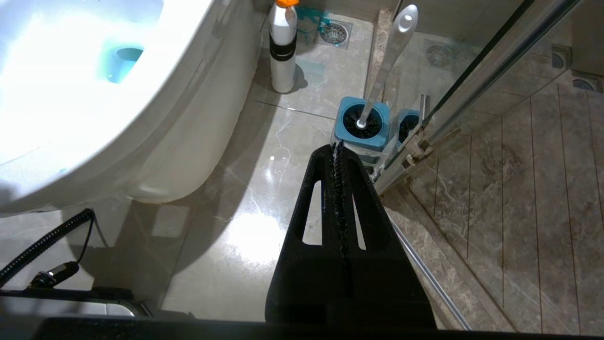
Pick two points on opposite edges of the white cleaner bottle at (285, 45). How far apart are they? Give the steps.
True span ≈ 5.5 cm
Opposite edges: (270, 45), (295, 46)
Apparent span = √((295 − 270)² + (46 − 45)²) = 25 px
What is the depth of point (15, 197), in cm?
28.5
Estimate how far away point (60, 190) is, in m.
0.306
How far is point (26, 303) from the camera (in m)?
0.388
